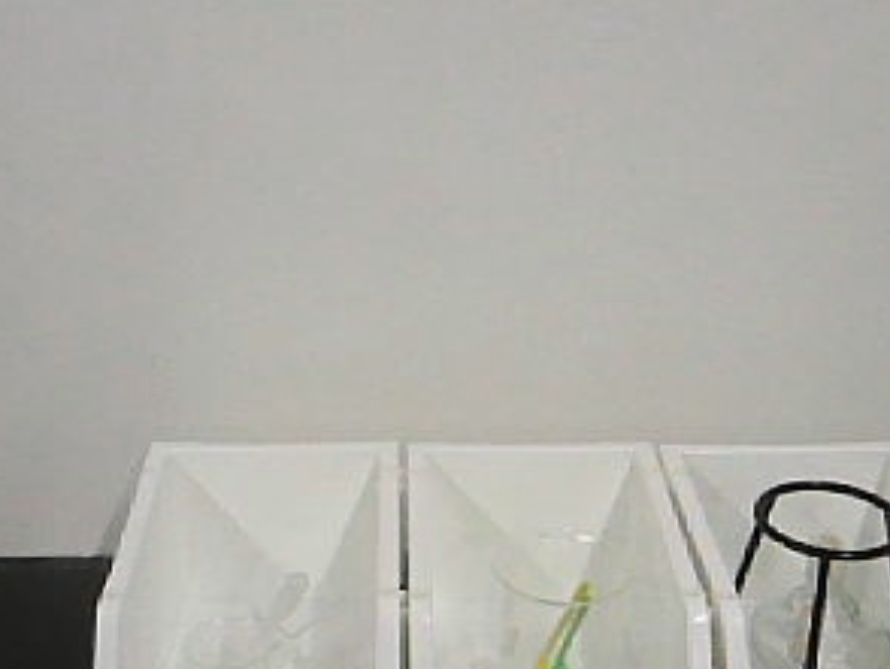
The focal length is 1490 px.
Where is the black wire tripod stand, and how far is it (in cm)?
(764, 534), 92.7 cm
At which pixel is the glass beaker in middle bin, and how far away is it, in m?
(552, 606), 0.943 m
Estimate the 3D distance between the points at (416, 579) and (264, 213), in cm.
26.9
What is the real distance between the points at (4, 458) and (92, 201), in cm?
19.0
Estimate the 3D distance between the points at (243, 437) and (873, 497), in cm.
40.5
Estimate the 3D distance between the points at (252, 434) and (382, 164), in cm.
20.0
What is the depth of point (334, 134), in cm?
90.7
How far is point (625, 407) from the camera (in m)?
0.98
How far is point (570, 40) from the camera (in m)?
0.89
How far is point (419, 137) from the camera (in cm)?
91.0
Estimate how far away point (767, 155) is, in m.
0.92
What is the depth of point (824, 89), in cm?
90.1
